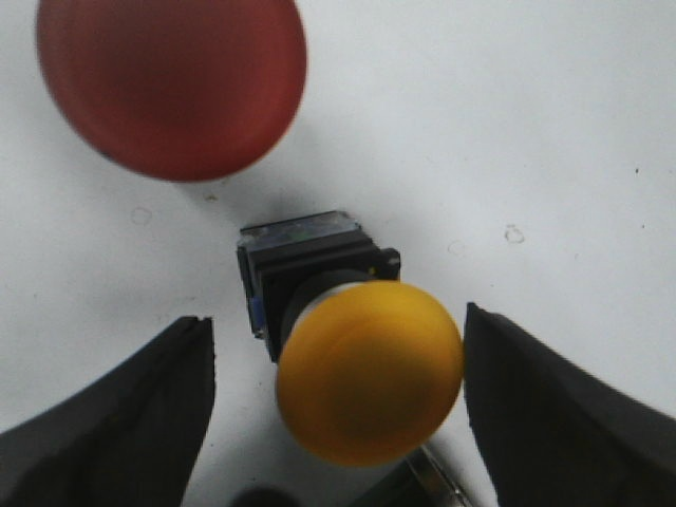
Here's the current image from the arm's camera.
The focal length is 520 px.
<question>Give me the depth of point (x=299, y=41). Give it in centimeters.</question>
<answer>8cm</answer>
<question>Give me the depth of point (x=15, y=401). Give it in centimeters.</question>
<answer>16cm</answer>
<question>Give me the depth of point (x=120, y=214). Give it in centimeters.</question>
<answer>15cm</answer>
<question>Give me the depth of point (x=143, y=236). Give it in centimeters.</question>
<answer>16cm</answer>
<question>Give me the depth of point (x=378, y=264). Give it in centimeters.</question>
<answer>14cm</answer>
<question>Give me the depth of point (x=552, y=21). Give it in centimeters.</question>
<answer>18cm</answer>
